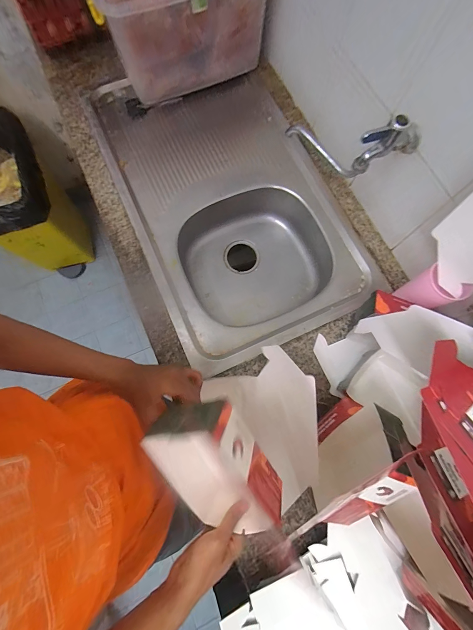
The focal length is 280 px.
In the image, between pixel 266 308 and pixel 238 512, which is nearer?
pixel 238 512

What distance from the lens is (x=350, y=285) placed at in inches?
27.17

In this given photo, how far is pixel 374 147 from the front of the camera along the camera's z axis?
517mm

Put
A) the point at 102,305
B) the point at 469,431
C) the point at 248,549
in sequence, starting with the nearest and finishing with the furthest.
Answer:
the point at 469,431 < the point at 248,549 < the point at 102,305

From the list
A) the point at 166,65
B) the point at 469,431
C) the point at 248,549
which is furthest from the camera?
the point at 166,65

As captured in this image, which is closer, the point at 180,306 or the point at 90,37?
the point at 180,306

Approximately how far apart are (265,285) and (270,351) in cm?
30.1

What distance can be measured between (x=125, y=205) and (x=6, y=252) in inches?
50.74

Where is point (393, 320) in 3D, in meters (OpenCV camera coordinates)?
(0.284, 0.010, 0.513)

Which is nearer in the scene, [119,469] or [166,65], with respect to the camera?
[119,469]

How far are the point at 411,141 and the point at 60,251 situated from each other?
4.945 ft

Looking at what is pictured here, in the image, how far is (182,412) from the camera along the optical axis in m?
0.380

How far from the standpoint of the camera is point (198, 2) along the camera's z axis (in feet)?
2.003

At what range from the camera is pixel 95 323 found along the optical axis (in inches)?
60.64

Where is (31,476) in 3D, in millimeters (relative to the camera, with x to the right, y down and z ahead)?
(-205, 162, 283)

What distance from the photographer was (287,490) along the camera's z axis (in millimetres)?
469

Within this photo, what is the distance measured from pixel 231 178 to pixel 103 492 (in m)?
0.781

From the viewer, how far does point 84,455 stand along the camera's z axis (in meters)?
0.365

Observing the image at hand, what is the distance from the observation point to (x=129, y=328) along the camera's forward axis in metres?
1.536

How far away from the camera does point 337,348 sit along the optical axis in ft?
2.083

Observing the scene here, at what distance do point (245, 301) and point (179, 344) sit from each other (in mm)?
256

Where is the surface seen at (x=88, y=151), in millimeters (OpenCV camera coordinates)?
(-408, -451, 780)

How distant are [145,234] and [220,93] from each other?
49.8 cm
